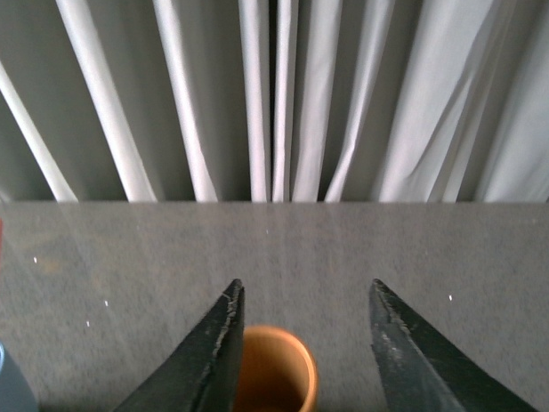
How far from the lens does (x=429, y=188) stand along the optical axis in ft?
1.949

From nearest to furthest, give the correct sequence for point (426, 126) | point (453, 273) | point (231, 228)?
point (453, 273) < point (426, 126) < point (231, 228)

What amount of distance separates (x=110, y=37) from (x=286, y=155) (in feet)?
0.976

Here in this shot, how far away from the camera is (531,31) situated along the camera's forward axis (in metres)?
0.475

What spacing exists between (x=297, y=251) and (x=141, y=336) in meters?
0.239

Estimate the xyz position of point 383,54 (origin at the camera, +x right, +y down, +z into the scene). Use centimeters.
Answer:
(15.2, -21.1, 49.1)

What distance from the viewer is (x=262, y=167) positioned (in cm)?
59.1

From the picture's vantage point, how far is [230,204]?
2.064ft

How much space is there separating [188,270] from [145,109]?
26.4cm

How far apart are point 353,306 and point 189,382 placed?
0.409 m

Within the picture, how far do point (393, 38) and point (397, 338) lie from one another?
49.9cm

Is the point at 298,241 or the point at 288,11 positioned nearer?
the point at 288,11

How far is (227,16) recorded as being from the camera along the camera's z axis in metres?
0.491

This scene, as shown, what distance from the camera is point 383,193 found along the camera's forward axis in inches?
24.48

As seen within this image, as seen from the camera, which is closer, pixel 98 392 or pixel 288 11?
pixel 98 392

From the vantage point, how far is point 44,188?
65.8 cm

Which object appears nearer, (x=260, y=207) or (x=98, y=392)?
(x=98, y=392)

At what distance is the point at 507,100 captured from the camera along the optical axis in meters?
0.530

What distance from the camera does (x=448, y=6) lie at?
432 millimetres

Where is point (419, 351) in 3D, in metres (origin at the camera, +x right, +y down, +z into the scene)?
(0.029, 0.029, 0.070)

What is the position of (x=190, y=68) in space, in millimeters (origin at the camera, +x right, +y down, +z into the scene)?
(-117, -192, 497)

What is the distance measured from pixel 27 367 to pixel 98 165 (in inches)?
14.28

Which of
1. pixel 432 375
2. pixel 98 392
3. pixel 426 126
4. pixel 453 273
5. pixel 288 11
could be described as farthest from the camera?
pixel 426 126
